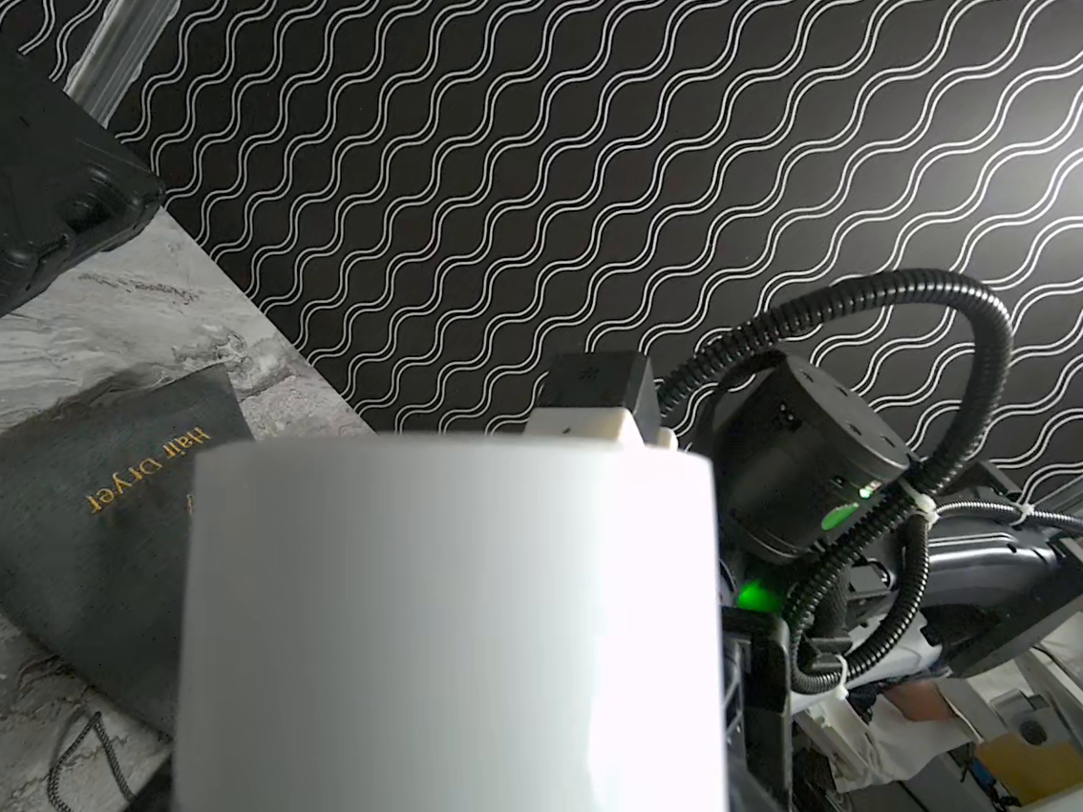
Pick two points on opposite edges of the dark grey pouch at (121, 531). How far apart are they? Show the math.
Real span ≈ 18.4 cm
Endpoints: (23, 628), (241, 416)
Span in pixels = √((241 - 23)² + (628 - 416)²) = 304 px
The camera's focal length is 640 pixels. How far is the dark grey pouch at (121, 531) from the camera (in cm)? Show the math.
Depth = focal length × real span / span in pixels = 640 × 18.4 / 304 = 38.7 cm
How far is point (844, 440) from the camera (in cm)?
22.9
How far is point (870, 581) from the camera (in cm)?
25.4
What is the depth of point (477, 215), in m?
0.699
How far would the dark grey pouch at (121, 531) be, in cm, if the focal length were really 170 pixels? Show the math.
Depth = focal length × real span / span in pixels = 170 × 18.4 / 304 = 10.3 cm
